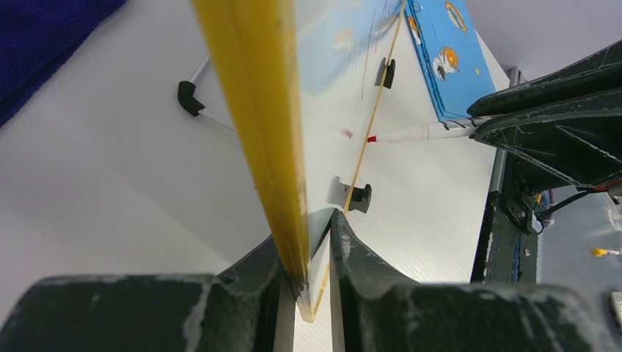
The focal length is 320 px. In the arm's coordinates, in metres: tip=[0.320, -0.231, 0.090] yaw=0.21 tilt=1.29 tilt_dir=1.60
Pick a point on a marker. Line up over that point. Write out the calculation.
Marker: pixel (449, 128)
Spot straight below the gripper: (243, 242)
Gap right in the image ≈ 0.069 m
Gap up in the image ≈ 0.052 m
Image right, in the arm's axes = (cos(yaw), sin(yaw)) = (cos(0.21), sin(0.21)) = (0.978, 0.208)
Image up, in the arm's axes = (-sin(yaw), cos(yaw)) = (-0.208, 0.978)
Move = gap right × image right + gap up × image up = 0.069 × (0.978, 0.208) + 0.052 × (-0.208, 0.978) = (0.057, 0.065) m
Goal = tip + move = (0.320, -0.231) + (0.057, 0.065) = (0.377, -0.166) m
Length of the move = √(0.057² + 0.065²) = 0.086 m
Lined up before the move (within 0.02 m)? 0.086 ≥ 0.02, so no
